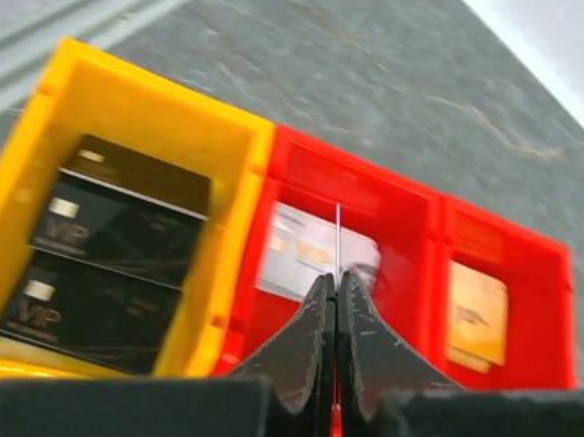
pixel (227, 30) range from camera: 43cm.
distance from pixel (500, 275) to pixel (483, 217): 8cm.
estimated depth of pixel (298, 101): 43cm.
pixel (12, 197) camera distance: 26cm.
camera-to-pixel (261, 144) distance: 31cm.
farther from viewpoint pixel (500, 275) vs pixel (192, 211): Pixel (500, 275).
3D dist pixel (261, 144) to pixel (192, 211): 6cm.
